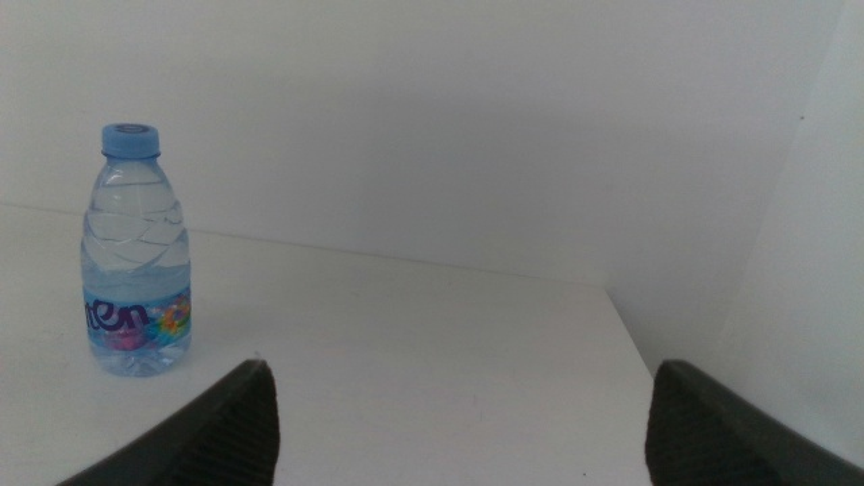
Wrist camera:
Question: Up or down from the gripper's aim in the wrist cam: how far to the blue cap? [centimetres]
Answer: Up by 0.5 centimetres.

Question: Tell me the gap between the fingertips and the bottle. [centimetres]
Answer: 32.3 centimetres.

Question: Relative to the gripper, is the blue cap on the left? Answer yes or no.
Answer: Yes.

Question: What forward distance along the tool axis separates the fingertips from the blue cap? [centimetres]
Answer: 26.3 centimetres.

